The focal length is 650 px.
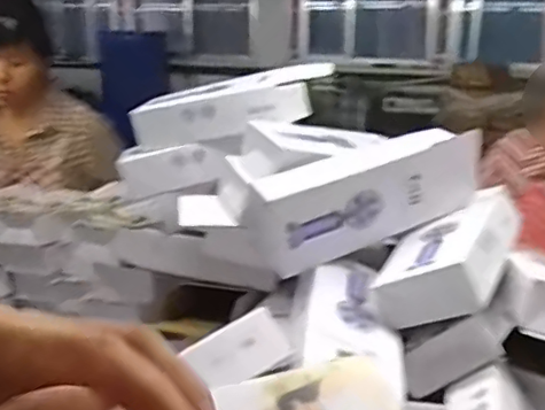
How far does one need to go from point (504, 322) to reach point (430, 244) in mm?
106

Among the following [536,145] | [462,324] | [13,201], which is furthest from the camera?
[536,145]

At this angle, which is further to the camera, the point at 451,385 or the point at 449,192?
the point at 449,192

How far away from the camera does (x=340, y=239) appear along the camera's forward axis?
69.0 cm

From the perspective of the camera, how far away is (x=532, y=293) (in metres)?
0.61

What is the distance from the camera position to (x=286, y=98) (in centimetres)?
77.1

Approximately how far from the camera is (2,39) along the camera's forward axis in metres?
1.23

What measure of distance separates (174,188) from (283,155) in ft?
0.64

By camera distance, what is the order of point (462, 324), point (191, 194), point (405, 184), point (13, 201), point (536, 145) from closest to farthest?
point (462, 324) → point (405, 184) → point (191, 194) → point (13, 201) → point (536, 145)

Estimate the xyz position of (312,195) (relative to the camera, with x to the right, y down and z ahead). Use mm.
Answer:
(40, -9, 651)

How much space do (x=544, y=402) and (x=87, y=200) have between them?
2.413 ft

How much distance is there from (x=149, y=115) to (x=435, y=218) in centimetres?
37.0

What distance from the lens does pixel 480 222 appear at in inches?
26.65

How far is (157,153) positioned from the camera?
31.55 inches

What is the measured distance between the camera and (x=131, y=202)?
102.1 cm

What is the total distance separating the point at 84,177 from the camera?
1.39 meters

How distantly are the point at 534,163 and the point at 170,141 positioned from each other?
0.80 metres

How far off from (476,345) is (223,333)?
24.9cm

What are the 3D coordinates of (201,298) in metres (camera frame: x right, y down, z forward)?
(-0.098, 0.128, 0.893)

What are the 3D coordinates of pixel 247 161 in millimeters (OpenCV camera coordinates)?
(-29, -50, 742)

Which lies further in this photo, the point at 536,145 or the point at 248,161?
the point at 536,145

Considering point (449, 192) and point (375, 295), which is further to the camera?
point (449, 192)

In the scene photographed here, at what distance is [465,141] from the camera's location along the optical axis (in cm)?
70.8
